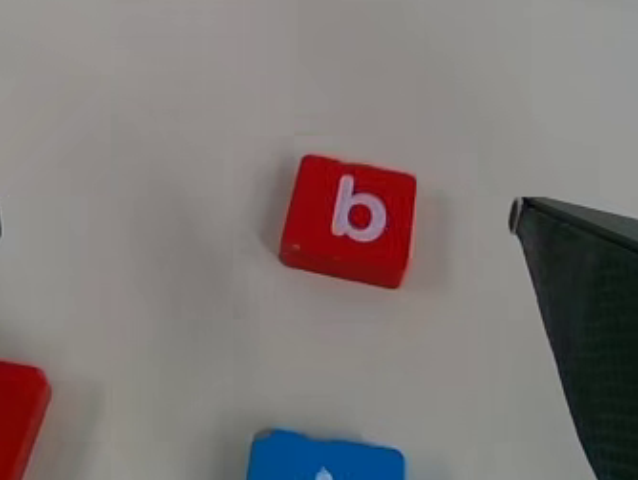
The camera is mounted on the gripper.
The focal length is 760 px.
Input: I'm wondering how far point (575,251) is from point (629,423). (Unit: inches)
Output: 0.8 in.
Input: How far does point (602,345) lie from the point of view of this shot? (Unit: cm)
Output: 8.7 cm.
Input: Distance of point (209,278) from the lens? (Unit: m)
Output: 0.189 m.
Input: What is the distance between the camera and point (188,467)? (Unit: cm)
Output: 16.3 cm.
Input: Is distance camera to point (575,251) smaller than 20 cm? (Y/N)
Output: Y.
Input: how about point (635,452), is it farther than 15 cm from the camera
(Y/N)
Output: N.
